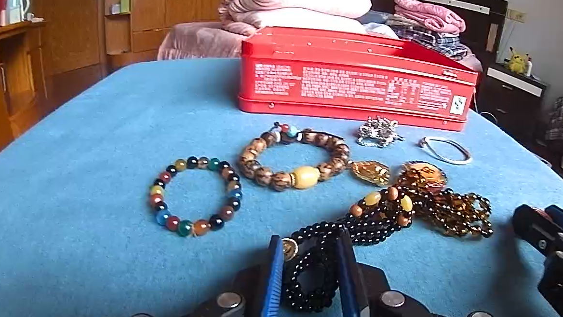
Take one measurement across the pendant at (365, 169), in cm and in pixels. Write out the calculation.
True size ≈ 2.9 cm
Edges: (350, 164), (390, 178)
Apparent size = √((390 - 350)² + (178 - 164)²) = 42 px
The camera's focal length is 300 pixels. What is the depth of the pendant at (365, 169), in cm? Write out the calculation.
Depth = focal length · true size / apparent size = 300 · 2.9 / 42 = 20.7 cm
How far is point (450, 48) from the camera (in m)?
1.619
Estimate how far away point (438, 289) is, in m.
0.118
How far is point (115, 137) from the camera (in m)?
0.215
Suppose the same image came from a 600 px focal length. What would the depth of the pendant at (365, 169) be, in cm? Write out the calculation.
Depth = focal length · true size / apparent size = 600 · 2.9 / 42 = 41.4 cm
